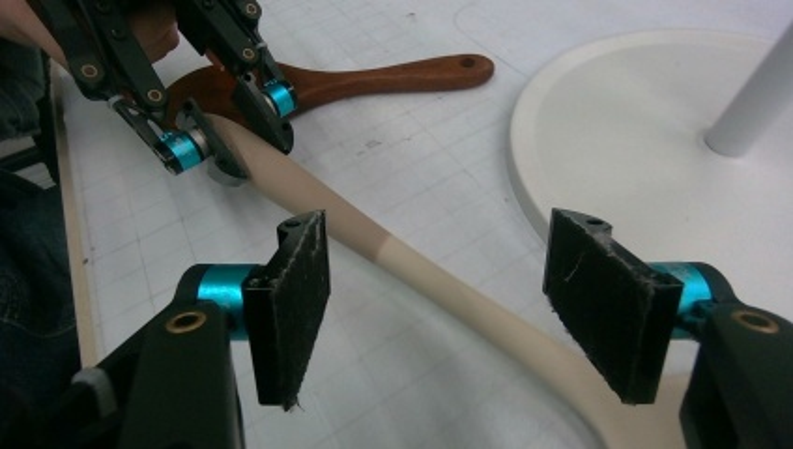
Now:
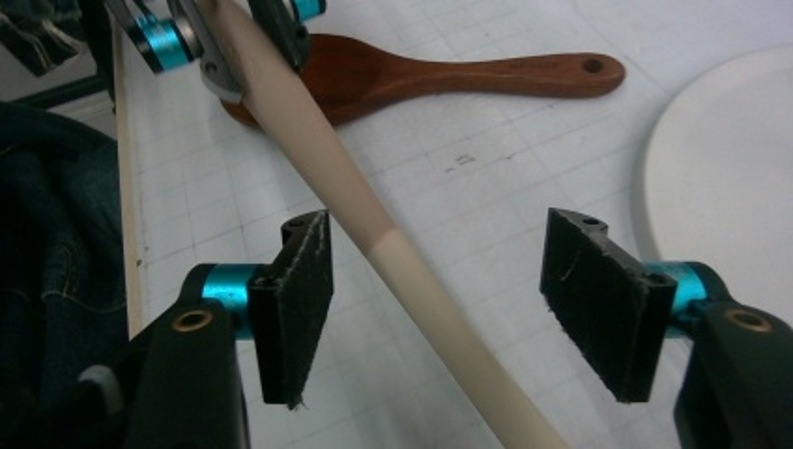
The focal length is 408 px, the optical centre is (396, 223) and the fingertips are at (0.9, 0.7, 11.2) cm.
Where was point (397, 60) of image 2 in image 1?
[309, 73]
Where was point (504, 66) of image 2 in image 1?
[398, 69]
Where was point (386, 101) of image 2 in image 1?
[304, 108]
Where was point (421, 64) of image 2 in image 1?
[330, 75]
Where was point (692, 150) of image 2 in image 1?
[546, 114]
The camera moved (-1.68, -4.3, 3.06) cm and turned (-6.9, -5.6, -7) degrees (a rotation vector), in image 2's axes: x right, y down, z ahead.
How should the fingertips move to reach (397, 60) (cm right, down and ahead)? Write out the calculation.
Match in image 1: (309, 73)
Lens distortion: small
Corrected for the turn = (309, 73) rotated by (6.9, 5.6, 7) degrees = (369, 9)
Disparity in y = 9 - 60 = -51 px
Pixels from centre = 9 - 223 = -214 px
Depth = (focal length · move down - pixels from centre · move ahead) / disparity = (408 · (-4.3) - (-214) · 3.06) / (-51) = (-1754.4 - (-654.84)) / (-51) = -1099.56 / (-51) = 21.6 cm
Right of the camera = (x - centre x) · depth / focal length = (397 - 396) · 21.6 / 408 = 0.1 cm
Down from the camera = (y - centre y) · depth / focal length = (60 - 223) · 21.6 / 408 = -8.6 cm
From the fingertips = (right, down, depth) - fingertips = (0.1, -8.6, 21.6) - (0.9, 0.7, 11.2) = (-0.8, -9.3, 10.4) cm
If I closed now, would that point be between the fingertips? no
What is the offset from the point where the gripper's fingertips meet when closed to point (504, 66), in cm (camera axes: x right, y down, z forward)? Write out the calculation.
Match in image 1: (398, 69)
Lens distortion: small
Corrected for the turn = (398, 69) rotated by (6.9, 5.6, 7) degrees = (462, 13)
Disparity in y = 13 - 66 = -53 px
Pixels from centre = 13 - 223 = -210 px
Depth = (focal length · move down - pixels from centre · move ahead) / disparity = (408 · (-4.3) - (-210) · 3.06) / (-53) = (-1754.4 - (-642.6)) / (-53) = -1111.8 / (-53) = 21.0 cm
Right of the camera = (x - centre x) · depth / focal length = (504 - 396) · 21.0 / 408 = 5.6 cm
Down from the camera = (y - centre y) · depth / focal length = (66 - 223) · 21.0 / 408 = -8.1 cm
From the fingertips = (right, down, depth) - fingertips = (5.6, -8.1, 21.0) - (0.9, 0.7, 11.2) = (4.7, -8.8, 9.8) cm
If I closed now, would that point be between the fingertips? no
